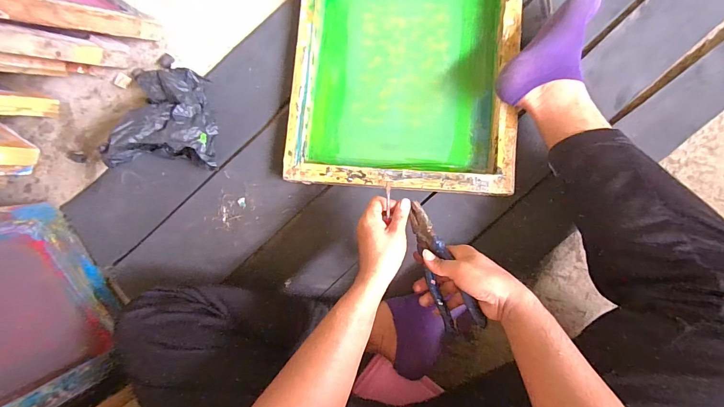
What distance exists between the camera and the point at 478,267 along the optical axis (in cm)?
44.2

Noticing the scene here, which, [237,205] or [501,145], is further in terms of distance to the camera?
[237,205]

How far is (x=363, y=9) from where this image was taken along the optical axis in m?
0.688

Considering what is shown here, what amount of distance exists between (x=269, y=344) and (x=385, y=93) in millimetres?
512

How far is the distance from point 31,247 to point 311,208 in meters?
0.524

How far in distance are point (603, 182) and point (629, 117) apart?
21.7cm

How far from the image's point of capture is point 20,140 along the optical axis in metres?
0.677

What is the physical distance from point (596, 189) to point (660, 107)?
0.882ft

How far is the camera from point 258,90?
734 millimetres

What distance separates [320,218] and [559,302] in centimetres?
46.5

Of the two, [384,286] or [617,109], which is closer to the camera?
[384,286]

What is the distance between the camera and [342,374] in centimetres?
41.4

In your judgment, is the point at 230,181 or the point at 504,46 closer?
the point at 504,46

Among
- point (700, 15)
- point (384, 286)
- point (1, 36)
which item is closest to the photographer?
point (384, 286)

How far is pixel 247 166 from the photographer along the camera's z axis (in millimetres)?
681

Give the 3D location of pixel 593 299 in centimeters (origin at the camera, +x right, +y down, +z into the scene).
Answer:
(39.5, 16.4, 58.3)

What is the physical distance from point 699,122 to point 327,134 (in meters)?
0.673

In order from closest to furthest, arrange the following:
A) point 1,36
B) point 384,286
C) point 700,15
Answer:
point 384,286 < point 1,36 < point 700,15

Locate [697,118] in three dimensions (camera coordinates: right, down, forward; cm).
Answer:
(59.9, -15.1, 61.1)

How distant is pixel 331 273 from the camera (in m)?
0.652

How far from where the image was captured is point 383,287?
475 mm

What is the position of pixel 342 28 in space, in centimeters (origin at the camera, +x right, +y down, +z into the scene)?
(-3.9, -35.0, 68.5)

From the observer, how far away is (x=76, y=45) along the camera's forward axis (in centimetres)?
62.6
